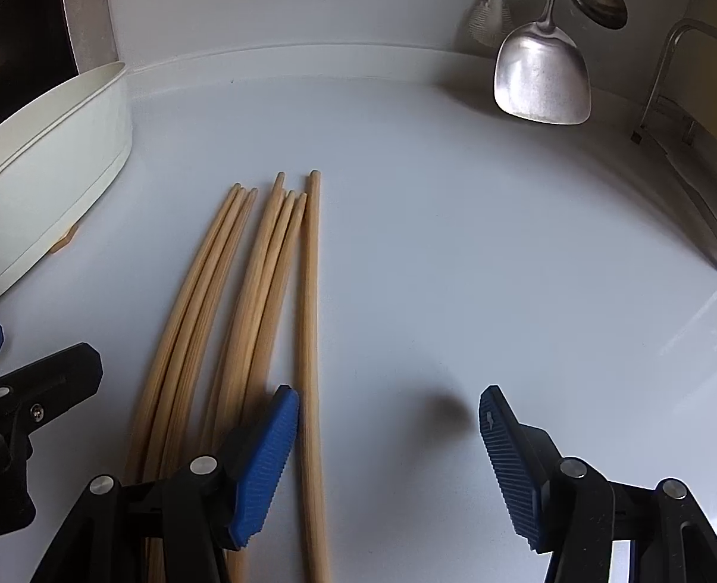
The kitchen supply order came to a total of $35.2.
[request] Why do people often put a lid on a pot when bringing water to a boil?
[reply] A lid traps heat and steam, so the water boils faster.
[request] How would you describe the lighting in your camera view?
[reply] The lighting is soft and somewhat dim, with gentle shadows on the pale surface.
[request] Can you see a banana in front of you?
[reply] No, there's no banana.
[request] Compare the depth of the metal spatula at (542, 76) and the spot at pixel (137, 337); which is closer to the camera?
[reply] The spot at pixel (137, 337)
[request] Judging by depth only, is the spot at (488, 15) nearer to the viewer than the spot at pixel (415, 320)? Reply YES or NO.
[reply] NO
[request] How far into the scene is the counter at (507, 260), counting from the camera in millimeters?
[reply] About 173 mm
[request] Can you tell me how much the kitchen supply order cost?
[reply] The kitchen supply order cost $35.2.
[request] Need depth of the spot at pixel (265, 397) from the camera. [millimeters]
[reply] About 127 mm
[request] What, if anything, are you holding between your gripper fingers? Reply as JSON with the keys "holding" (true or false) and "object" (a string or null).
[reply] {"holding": false, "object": null}
